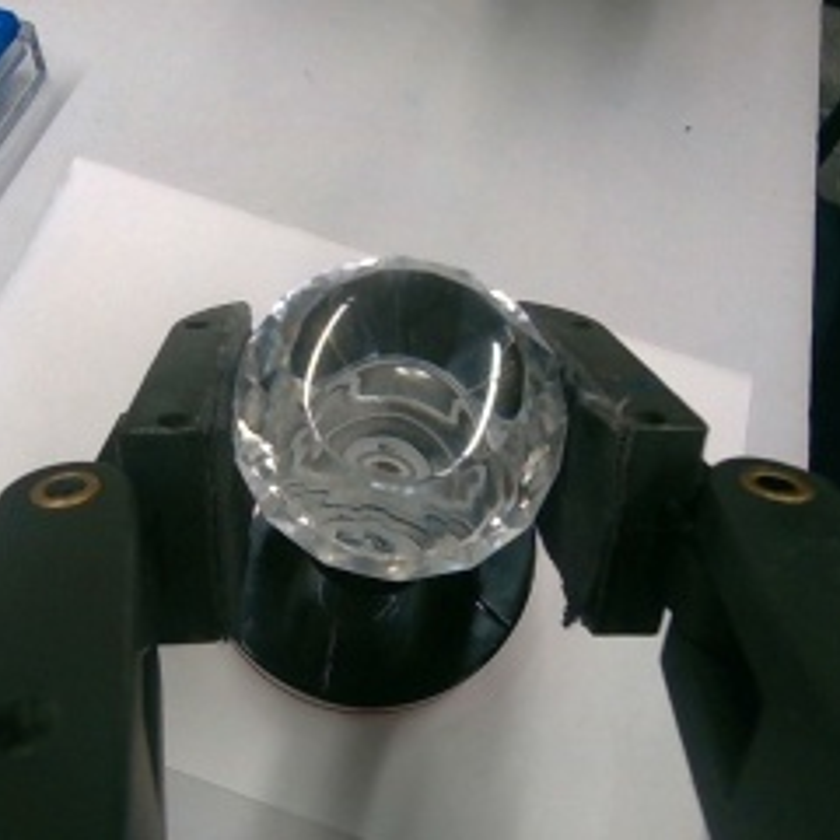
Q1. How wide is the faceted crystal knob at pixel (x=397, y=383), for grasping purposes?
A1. 4 centimetres

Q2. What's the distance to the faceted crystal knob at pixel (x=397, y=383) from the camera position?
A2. 9 centimetres

